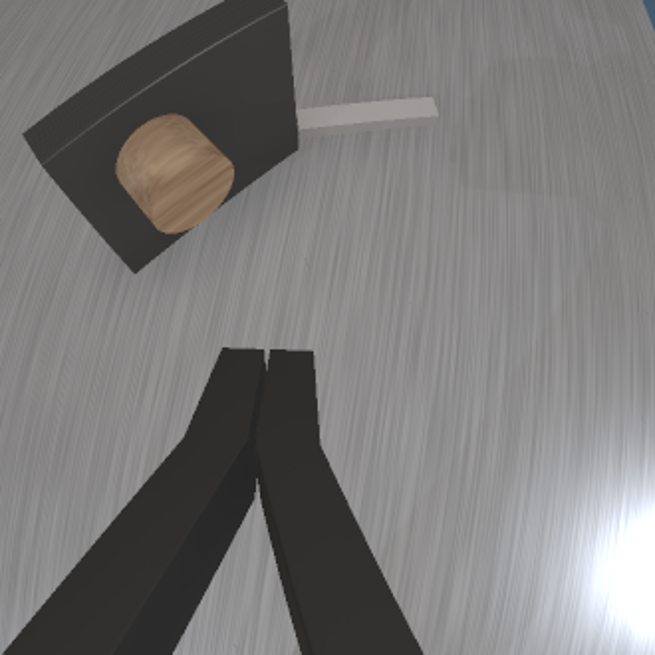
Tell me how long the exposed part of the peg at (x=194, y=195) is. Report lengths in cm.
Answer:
Approximately 3cm
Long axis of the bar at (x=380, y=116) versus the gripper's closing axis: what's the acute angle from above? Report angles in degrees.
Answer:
Approximately 10°
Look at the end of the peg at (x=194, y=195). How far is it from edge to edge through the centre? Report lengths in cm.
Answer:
Approximately 4cm
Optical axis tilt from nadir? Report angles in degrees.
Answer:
Approximately 16°
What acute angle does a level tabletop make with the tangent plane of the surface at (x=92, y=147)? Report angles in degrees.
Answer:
Approximately 90°
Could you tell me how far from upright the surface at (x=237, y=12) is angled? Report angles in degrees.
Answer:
Approximately 90°
